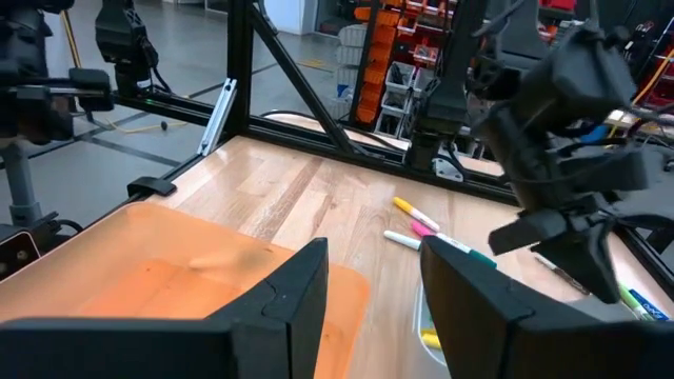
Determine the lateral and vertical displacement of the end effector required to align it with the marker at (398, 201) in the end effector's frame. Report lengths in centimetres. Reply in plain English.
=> To line the gripper up with the marker at (398, 201) in its own frame, it should move 8.4 cm right and 15.1 cm down.
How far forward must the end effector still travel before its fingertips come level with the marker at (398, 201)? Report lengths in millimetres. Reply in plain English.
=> The marker at (398, 201) lies ahead of the gripper tips, along the gripper axis, by 407 mm.
